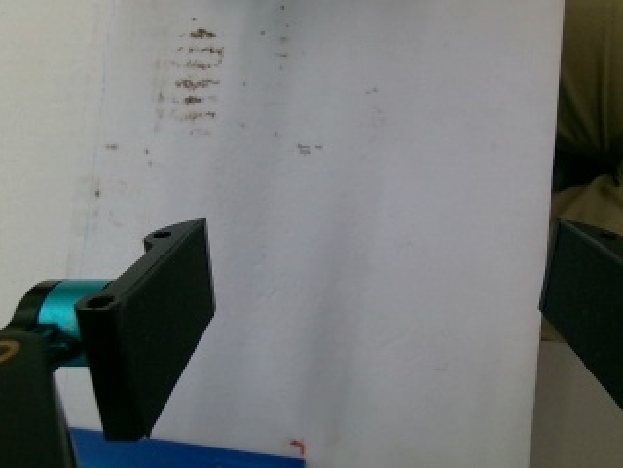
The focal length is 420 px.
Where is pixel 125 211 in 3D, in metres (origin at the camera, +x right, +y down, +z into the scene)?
(-0.119, -0.014, 0.281)

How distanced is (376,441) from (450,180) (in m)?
0.172

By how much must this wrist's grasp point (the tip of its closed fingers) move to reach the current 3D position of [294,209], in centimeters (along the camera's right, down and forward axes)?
(-2.8, -2.3, 16.1)

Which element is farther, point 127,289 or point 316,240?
point 316,240

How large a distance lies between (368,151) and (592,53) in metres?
0.285

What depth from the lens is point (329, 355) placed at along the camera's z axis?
267 millimetres

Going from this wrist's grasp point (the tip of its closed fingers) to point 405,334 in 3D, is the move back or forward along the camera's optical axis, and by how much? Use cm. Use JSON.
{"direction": "forward", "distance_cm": 15.2}

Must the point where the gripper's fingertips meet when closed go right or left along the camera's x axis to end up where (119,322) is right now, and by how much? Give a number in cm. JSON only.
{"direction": "left", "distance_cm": 4.8}

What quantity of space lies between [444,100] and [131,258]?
0.745 ft

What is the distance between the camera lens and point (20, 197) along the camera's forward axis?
287mm

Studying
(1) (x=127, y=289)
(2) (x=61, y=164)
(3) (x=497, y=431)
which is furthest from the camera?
(2) (x=61, y=164)

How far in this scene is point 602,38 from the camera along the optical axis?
0.380m

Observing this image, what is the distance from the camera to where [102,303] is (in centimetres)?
7.2

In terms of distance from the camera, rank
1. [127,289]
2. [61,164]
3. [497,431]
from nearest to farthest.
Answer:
[127,289]
[497,431]
[61,164]

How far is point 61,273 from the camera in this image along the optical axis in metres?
0.282

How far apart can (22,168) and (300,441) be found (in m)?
0.252

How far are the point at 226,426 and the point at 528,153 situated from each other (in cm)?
26.0

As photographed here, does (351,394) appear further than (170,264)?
Yes

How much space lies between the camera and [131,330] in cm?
7.1

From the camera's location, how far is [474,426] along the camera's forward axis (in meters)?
0.258

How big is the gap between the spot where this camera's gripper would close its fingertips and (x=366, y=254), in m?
0.157

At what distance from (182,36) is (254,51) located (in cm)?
4.9

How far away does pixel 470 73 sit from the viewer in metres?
0.270

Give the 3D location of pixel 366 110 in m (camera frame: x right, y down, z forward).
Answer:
(0.036, -0.080, 0.273)

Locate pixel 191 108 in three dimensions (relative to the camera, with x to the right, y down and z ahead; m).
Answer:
(-0.078, -0.082, 0.282)

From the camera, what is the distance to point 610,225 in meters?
0.377

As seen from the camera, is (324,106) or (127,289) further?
(324,106)
